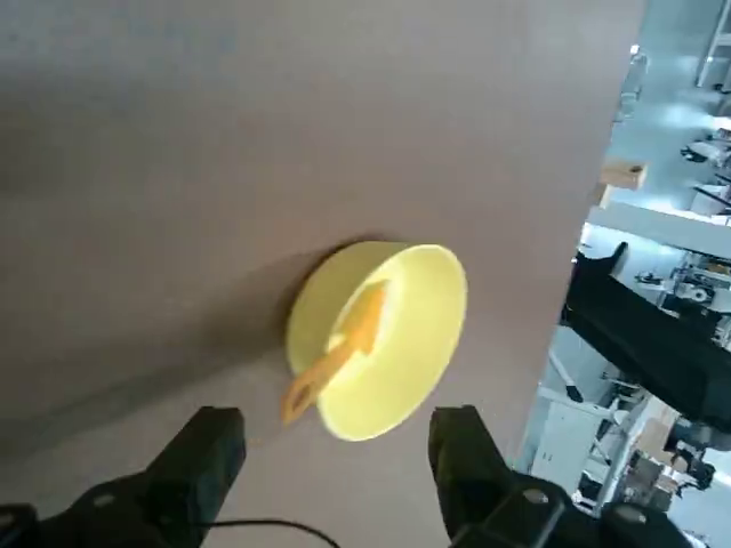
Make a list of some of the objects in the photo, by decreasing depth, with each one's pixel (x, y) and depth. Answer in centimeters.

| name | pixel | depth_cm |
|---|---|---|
| wooden block | [618, 174] | 198.7 |
| wooden block | [601, 193] | 176.1 |
| yellow bowl | [423, 313] | 29.4 |
| orange spatula | [360, 328] | 25.3 |

